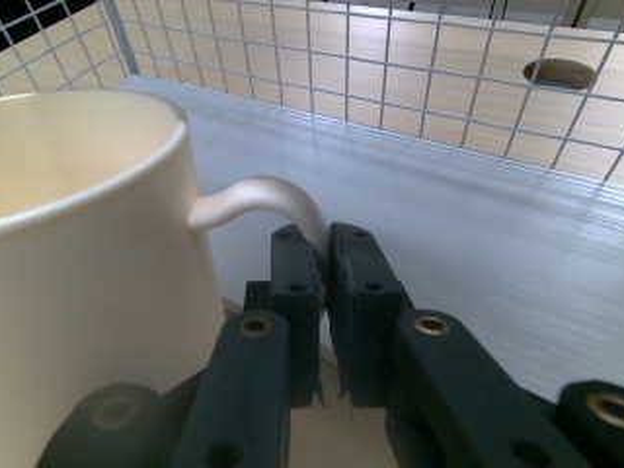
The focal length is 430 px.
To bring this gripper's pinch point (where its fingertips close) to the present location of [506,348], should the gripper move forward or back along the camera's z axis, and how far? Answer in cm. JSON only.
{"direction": "forward", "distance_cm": 6.5}

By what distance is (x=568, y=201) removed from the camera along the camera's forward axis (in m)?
0.231

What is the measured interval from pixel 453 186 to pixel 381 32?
9.33 inches

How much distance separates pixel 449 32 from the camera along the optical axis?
0.405 meters

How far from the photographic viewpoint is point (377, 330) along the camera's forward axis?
0.079 m

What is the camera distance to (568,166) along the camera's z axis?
265 millimetres

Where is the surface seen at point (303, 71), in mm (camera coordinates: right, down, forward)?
(-8, -140, 365)

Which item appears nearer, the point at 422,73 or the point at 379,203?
the point at 379,203

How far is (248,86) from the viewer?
35.7 centimetres

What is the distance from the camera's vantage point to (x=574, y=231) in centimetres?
21.7

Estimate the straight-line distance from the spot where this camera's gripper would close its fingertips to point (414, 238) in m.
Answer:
0.118

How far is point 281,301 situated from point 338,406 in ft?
0.393

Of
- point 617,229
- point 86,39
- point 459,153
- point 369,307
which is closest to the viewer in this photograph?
point 369,307

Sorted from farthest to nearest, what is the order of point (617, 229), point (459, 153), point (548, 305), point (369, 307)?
point (459, 153)
point (617, 229)
point (548, 305)
point (369, 307)

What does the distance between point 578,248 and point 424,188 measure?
0.079 metres

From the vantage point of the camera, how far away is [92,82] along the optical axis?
391 mm

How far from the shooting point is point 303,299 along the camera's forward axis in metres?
0.078

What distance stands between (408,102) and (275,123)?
10.3cm

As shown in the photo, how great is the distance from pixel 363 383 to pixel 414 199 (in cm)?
16.9

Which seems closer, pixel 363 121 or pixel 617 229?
pixel 617 229

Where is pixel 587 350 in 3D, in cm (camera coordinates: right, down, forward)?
(10.9, 4.6, 17.6)

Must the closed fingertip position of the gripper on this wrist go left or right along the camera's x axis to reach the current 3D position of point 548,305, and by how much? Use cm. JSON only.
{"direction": "right", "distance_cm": 10.1}

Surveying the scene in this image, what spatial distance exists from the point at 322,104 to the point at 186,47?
0.611ft

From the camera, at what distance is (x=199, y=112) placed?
0.314 m

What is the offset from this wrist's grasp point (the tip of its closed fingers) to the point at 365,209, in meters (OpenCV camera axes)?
(0.028, -0.020, 0.122)

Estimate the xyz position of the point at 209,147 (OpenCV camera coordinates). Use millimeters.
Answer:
(-70, -59, 283)
